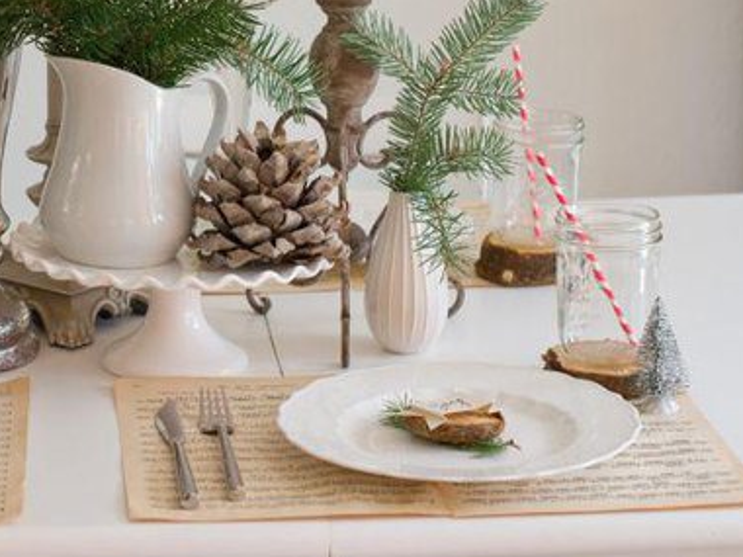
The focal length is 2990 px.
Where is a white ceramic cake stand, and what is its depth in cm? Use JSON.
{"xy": [165, 305], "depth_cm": 247.1}
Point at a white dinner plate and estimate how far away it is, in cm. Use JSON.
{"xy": [519, 393], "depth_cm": 234.8}
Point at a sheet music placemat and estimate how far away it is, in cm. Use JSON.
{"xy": [333, 489], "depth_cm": 221.5}
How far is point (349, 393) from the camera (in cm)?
235.6
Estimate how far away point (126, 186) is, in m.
2.410
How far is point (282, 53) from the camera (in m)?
2.475
